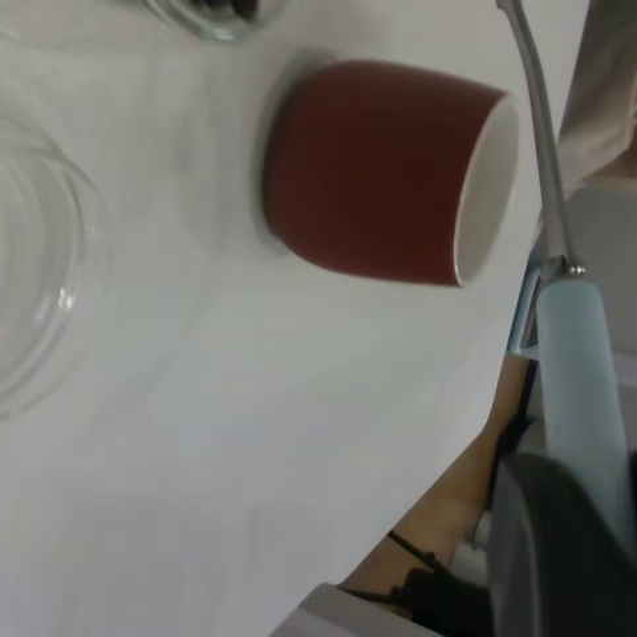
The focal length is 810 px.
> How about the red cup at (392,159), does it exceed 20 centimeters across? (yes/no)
No
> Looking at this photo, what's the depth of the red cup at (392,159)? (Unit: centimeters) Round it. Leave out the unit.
31
